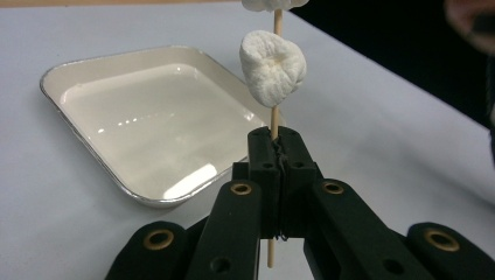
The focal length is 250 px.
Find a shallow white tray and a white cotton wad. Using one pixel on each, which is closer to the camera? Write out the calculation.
Shallow white tray: at (160, 112), depth ≈ 21.5 cm
White cotton wad: at (272, 57), depth ≈ 10.3 cm
Comparison: 10.3 < 21.5
Closer to the camera: white cotton wad
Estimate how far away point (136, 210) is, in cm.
15.2
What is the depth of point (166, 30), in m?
0.320
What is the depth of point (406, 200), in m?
0.232
